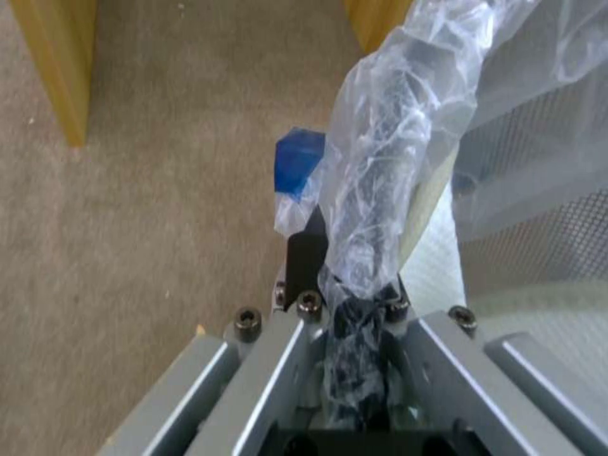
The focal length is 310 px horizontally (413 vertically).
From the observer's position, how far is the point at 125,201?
519mm

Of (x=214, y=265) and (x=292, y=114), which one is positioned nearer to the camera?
(x=214, y=265)

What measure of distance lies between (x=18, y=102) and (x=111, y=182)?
205 mm

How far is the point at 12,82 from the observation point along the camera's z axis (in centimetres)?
55.1

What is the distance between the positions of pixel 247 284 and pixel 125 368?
0.633 feet

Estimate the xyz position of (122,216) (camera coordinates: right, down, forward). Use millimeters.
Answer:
(-304, -15, 507)

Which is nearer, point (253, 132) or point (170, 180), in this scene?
point (170, 180)

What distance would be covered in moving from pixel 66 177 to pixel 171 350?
11.45 inches

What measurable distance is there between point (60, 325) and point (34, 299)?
1.94 inches

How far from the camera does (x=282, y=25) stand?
33.44 inches

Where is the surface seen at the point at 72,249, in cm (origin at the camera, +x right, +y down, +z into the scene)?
(-35.6, 2.4, 46.4)

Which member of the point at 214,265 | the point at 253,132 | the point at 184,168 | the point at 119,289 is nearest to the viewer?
the point at 119,289

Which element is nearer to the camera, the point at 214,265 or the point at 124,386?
the point at 124,386

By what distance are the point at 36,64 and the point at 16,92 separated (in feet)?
0.604

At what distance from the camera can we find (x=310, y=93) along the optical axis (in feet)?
2.501

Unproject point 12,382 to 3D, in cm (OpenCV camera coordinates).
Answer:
(-36.5, 14.3, 37.9)

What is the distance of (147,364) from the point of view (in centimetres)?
42.7

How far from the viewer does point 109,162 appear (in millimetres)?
541

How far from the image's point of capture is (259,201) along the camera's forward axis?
0.594 meters

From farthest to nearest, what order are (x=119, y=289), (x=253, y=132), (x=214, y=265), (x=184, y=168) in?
1. (x=253, y=132)
2. (x=184, y=168)
3. (x=214, y=265)
4. (x=119, y=289)

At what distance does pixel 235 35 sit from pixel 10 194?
1.719ft

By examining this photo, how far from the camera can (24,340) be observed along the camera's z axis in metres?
0.400

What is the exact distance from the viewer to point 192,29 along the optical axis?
743 millimetres
